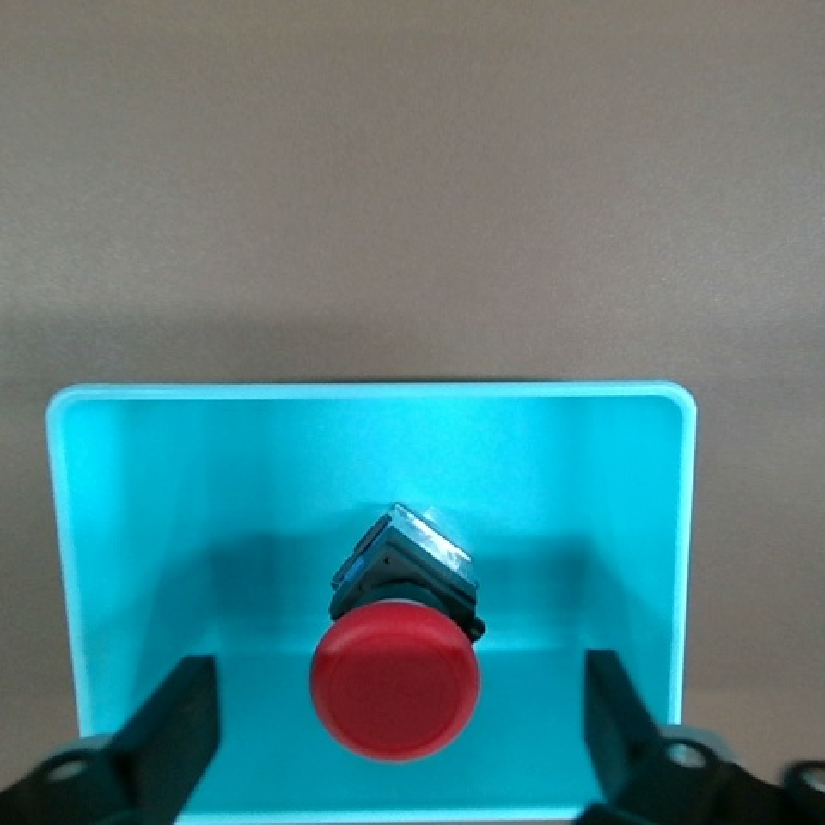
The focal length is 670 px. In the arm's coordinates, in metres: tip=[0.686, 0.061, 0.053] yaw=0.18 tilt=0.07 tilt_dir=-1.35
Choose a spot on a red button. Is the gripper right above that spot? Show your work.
Red button: pixel (396, 683)
Where the gripper would land: (403, 671)
Offset right in the image ≈ 0.000 m
Offset up in the image ≈ 0.010 m
Image right, in the arm's axes = (cos(yaw), sin(yaw)) = (cos(0.18), sin(0.18)) = (0.984, 0.179)
Image up, in the arm's axes = (-sin(yaw), cos(yaw)) = (-0.179, 0.984)
Move = offset right × image right + offset up × image up = 0.000 × (0.984, 0.179) + 0.010 × (-0.179, 0.984) = (-0.002, 0.010) m
Goal = tip + move = (0.686, 0.061) + (-0.002, 0.010) = (0.684, 0.071) m
Length of the move = √((-0.002)² + 0.010²) = 0.010 m
Lined up (within 0.02 m)? 0.010 < 0.02, so yes
